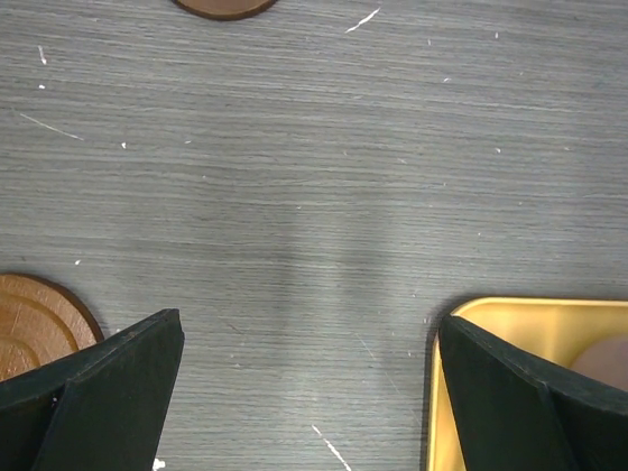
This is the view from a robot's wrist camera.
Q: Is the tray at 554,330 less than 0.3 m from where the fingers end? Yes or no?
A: Yes
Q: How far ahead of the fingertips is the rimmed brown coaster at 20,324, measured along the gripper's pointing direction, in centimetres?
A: 4.9 cm
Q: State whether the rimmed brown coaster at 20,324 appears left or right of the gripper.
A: Left
